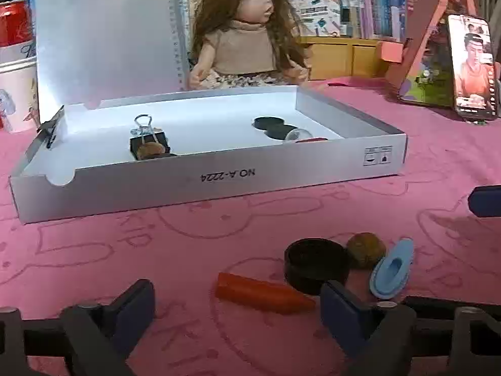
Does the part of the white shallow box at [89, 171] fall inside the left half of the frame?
yes
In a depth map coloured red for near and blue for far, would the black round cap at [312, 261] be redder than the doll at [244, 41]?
yes
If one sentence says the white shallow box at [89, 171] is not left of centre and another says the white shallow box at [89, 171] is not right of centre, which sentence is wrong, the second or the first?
the first
